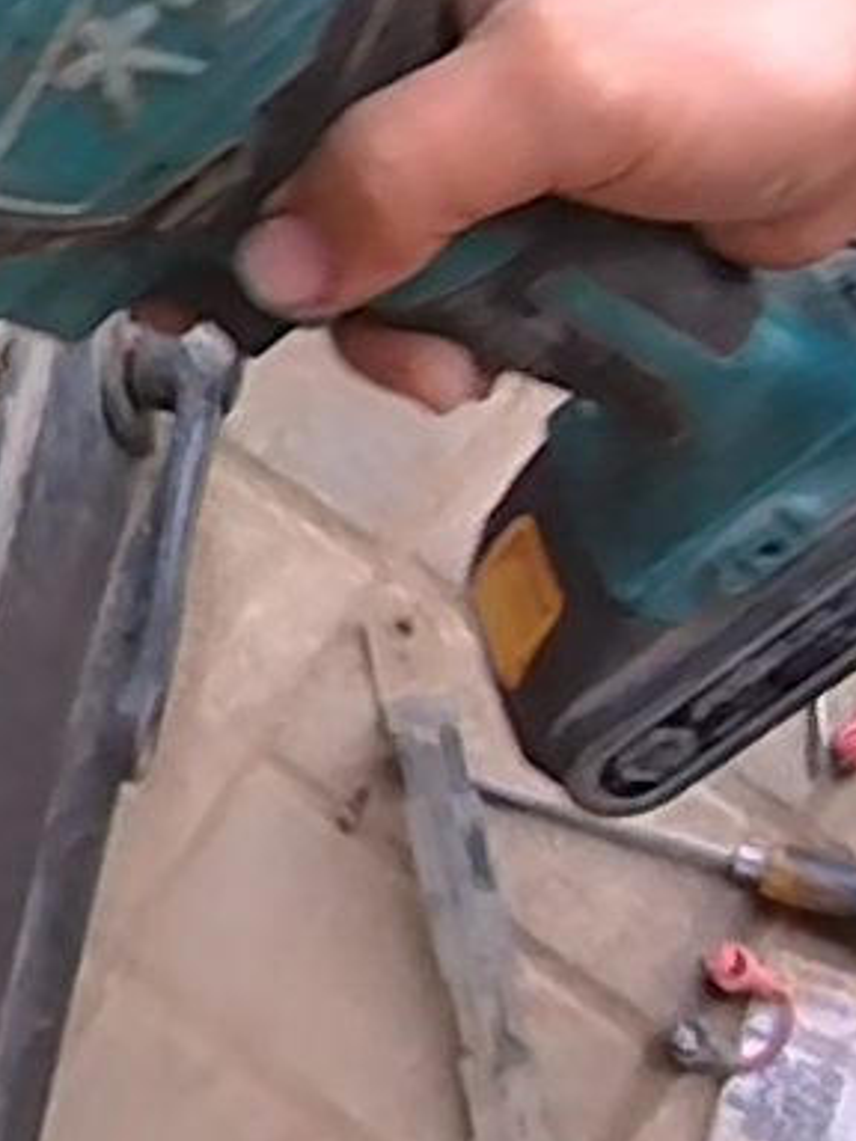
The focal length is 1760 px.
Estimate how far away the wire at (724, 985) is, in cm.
68.0
